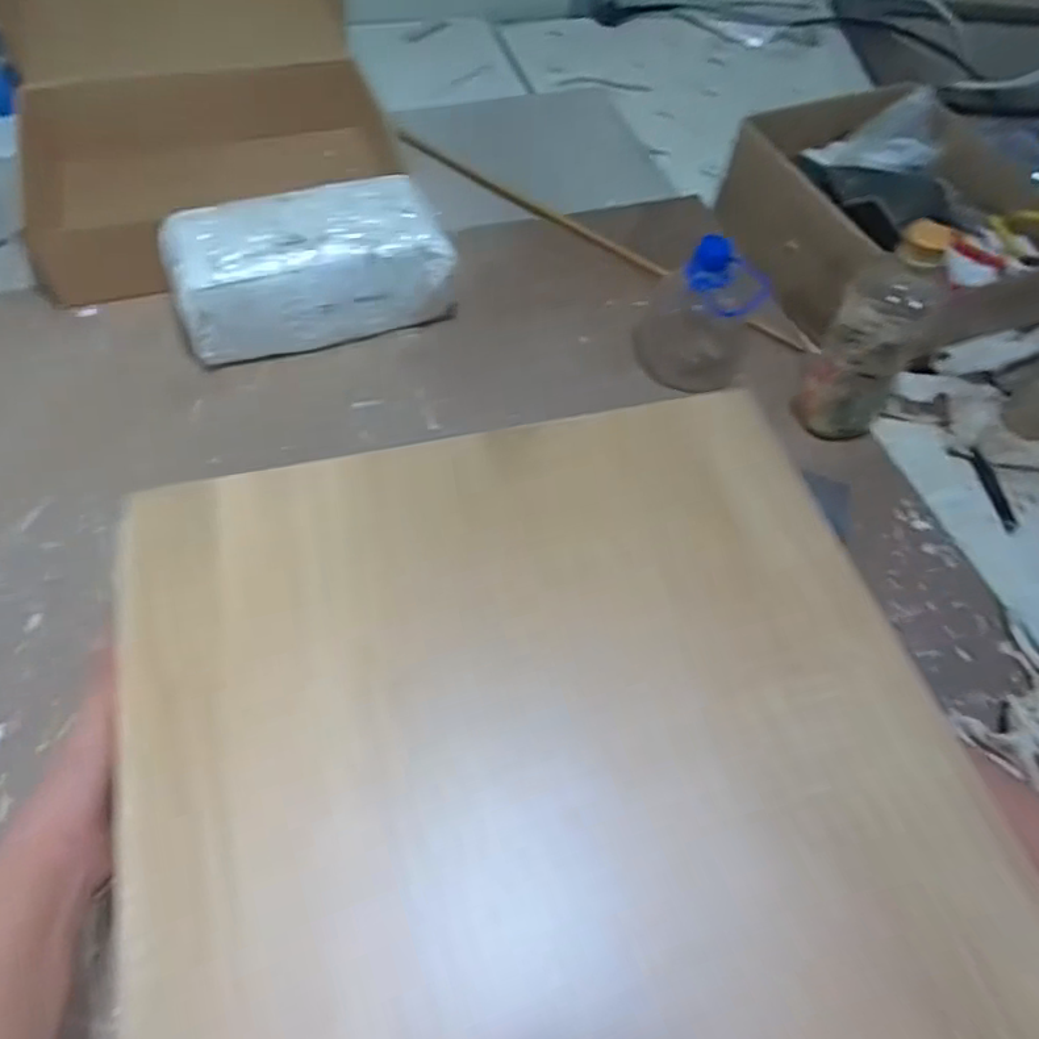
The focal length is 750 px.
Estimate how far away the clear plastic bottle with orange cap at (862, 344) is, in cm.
62.2
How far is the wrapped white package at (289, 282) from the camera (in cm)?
70.1
